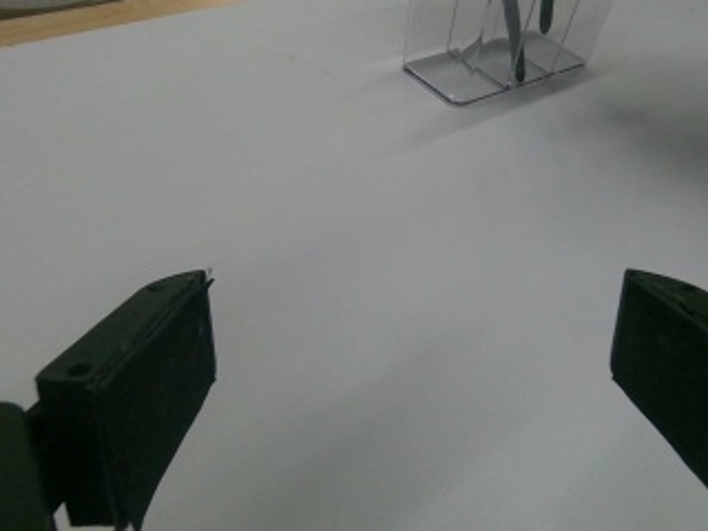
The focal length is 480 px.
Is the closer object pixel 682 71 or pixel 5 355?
pixel 5 355

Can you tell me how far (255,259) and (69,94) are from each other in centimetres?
17.4

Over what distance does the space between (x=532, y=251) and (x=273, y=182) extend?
0.127 m

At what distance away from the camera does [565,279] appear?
0.671 ft

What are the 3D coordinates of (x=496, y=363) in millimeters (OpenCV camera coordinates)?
(53, 36, 176)

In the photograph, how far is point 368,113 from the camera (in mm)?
280

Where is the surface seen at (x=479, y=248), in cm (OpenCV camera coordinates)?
(5.6, -0.7, 21.4)

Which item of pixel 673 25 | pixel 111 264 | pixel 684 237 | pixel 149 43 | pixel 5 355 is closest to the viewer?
pixel 5 355

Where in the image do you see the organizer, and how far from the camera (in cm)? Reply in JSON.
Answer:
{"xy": [492, 54], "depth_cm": 27.3}

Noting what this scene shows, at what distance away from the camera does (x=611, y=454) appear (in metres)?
0.155

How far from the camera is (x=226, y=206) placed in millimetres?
224

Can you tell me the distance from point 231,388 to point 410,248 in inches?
3.76

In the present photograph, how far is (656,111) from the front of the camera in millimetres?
299

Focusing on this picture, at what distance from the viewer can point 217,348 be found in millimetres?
175

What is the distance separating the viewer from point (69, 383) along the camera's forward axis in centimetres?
6.1

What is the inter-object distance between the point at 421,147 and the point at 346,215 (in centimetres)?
6.9

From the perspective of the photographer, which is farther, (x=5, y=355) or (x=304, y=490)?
(x=5, y=355)

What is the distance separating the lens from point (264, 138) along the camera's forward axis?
260mm
